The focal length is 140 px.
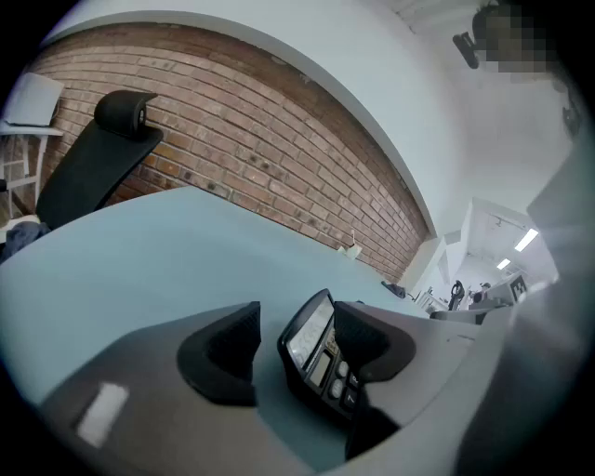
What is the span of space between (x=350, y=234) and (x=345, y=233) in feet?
0.14

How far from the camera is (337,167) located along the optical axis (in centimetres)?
67.9

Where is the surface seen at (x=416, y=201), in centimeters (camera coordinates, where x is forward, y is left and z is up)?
(95.3, -99.3, 29.6)

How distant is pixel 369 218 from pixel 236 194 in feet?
2.71

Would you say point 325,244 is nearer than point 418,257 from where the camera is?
Yes

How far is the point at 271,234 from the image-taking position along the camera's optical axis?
469 mm

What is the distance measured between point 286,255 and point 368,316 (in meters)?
0.32

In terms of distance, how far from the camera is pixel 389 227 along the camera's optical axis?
101.4 cm

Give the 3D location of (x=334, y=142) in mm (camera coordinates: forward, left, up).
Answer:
(622, -186, 476)

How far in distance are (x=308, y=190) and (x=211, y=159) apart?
45.5cm

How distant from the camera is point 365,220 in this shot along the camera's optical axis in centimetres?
88.8

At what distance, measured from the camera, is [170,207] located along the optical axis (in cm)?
24.3

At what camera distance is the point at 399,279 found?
4.759 feet

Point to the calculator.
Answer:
(321, 359)

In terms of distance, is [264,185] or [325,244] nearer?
[264,185]

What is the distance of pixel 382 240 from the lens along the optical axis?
104.2 cm

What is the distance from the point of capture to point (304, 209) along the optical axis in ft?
2.31

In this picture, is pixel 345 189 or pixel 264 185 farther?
pixel 345 189
